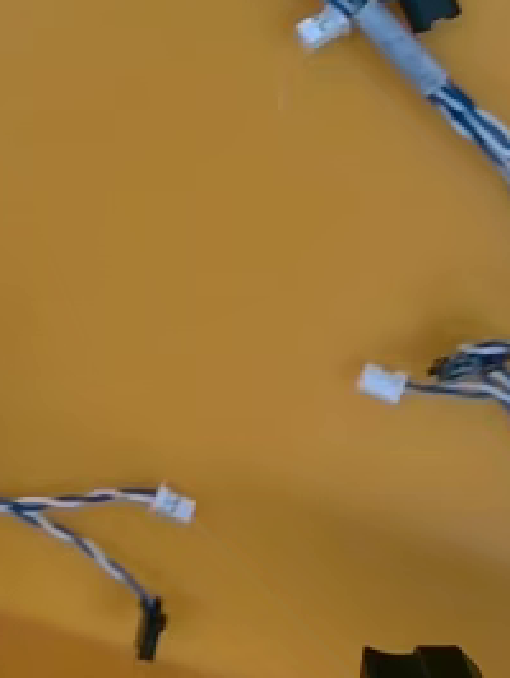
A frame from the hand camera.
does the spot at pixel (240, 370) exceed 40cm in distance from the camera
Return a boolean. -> False
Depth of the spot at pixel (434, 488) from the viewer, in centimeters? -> About 21.5cm
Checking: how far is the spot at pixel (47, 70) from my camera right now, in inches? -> About 7.0in
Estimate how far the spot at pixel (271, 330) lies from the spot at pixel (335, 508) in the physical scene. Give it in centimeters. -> About 4.2cm
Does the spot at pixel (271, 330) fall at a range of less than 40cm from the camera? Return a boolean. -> True
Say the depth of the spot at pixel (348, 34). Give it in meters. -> About 0.179m
